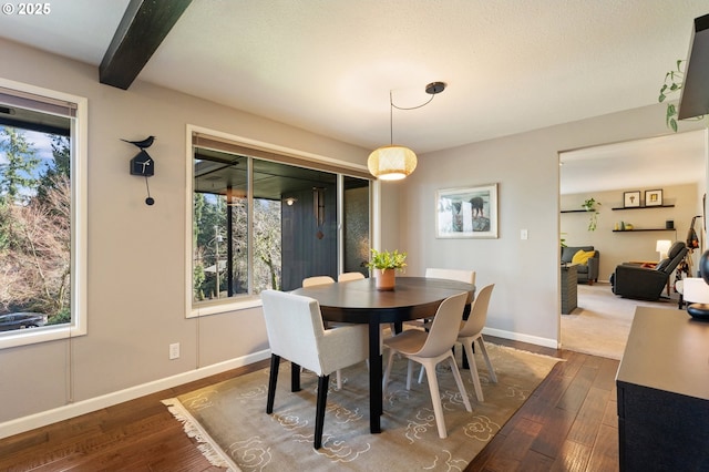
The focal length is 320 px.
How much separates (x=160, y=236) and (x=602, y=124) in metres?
4.12

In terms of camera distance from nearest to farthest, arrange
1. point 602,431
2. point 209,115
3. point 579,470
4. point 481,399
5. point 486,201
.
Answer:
point 579,470, point 602,431, point 481,399, point 209,115, point 486,201

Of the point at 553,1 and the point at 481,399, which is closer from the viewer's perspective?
the point at 553,1

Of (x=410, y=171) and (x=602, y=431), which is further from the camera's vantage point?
(x=410, y=171)

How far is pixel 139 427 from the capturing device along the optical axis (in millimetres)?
1982

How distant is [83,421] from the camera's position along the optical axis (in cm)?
204

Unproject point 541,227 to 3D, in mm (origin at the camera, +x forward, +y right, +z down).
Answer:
(3498, 2040, -91)

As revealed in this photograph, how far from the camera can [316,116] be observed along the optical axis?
3135mm

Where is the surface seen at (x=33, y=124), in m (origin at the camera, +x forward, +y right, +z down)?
(2.08, -2.08, -0.72)

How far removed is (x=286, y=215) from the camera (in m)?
3.67

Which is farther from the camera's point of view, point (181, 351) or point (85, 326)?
point (181, 351)

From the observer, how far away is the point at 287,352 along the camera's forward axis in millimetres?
1993

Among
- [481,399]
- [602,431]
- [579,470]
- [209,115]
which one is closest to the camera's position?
[579,470]

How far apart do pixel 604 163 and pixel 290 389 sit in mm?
5800

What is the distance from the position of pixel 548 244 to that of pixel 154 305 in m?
3.78

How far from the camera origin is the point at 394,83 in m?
2.46

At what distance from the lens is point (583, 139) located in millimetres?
3230

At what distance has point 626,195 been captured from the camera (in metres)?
7.86

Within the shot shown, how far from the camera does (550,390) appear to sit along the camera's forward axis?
2414mm

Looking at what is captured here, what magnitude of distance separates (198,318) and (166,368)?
420 mm

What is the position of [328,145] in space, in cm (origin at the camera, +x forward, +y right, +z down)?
(377, -31, -106)

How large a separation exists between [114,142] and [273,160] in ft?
4.24

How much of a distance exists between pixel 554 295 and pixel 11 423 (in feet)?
14.6
